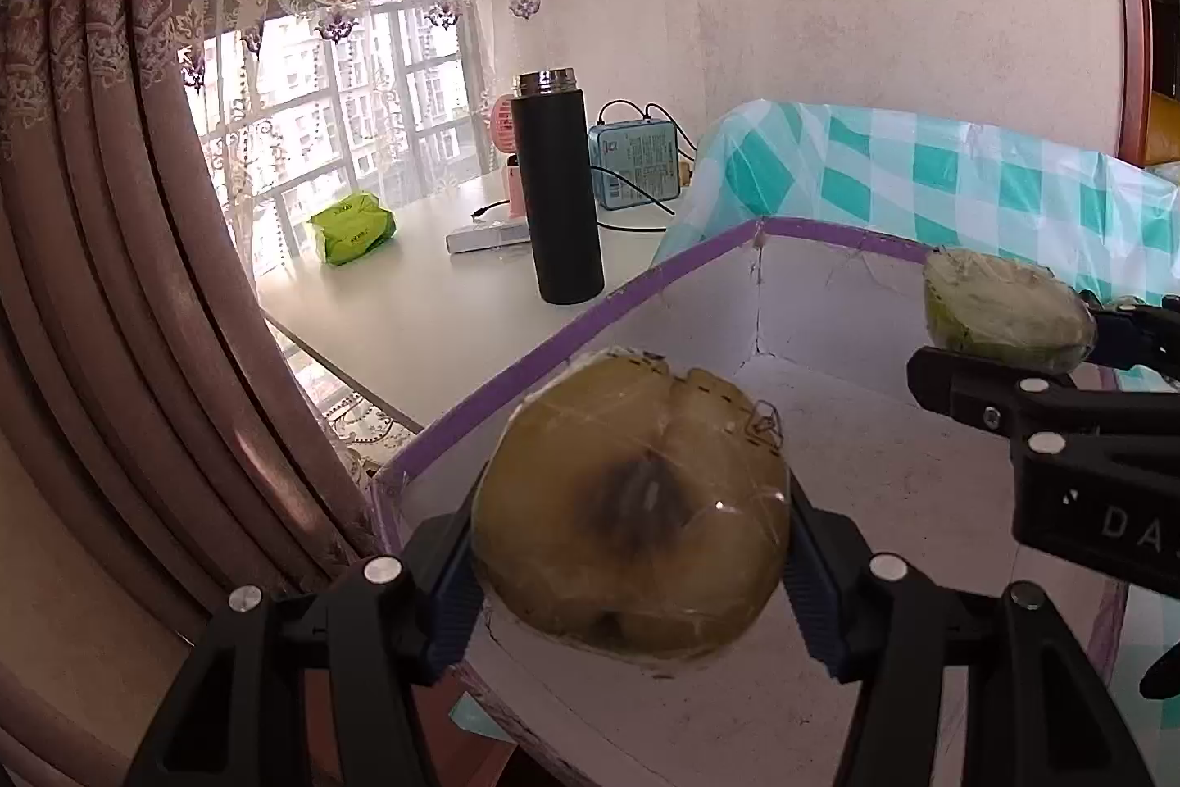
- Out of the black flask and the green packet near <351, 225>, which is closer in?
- the black flask
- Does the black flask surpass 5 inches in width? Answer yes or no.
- no
